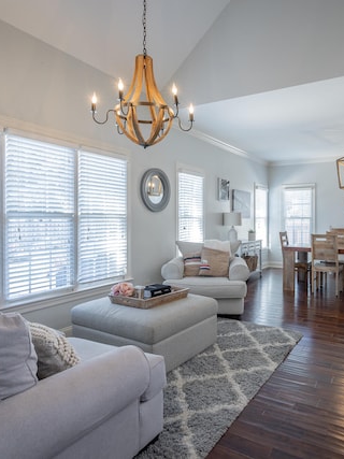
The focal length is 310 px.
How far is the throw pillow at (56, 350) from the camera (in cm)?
133.3
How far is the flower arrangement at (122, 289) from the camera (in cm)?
288.7
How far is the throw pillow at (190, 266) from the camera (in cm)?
451.4
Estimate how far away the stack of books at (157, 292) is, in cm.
288.9
